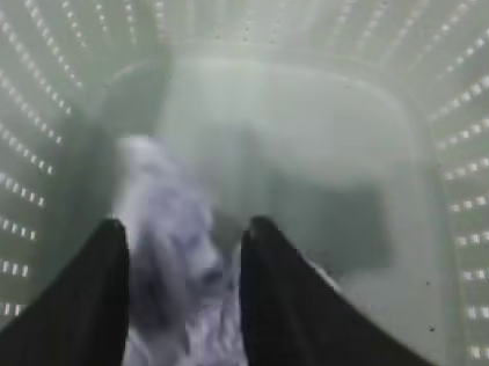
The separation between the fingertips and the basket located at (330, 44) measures 10.5cm.
